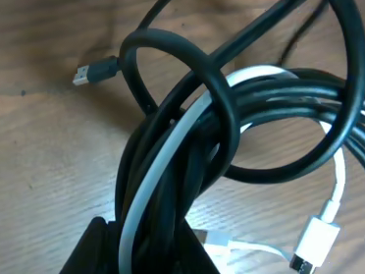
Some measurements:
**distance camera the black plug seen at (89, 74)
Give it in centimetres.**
20.5 cm.

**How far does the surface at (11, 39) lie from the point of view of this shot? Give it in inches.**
7.6 in.

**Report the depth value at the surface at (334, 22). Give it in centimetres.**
24.5 cm.

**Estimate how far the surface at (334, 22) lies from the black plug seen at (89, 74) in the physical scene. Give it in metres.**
0.182 m.

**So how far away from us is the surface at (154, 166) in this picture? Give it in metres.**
0.078 m.

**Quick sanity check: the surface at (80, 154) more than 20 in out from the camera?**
No.

